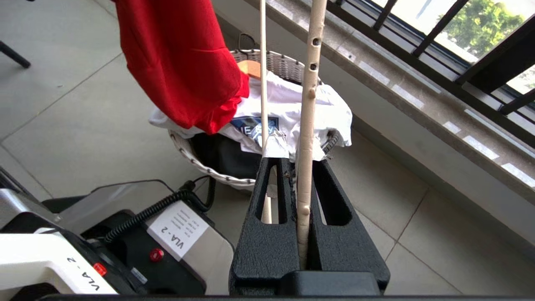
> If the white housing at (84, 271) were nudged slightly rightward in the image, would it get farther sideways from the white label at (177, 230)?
No
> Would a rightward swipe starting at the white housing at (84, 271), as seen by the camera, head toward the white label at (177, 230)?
Yes
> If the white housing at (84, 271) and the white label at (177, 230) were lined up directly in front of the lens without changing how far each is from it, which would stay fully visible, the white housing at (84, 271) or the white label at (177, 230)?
The white housing
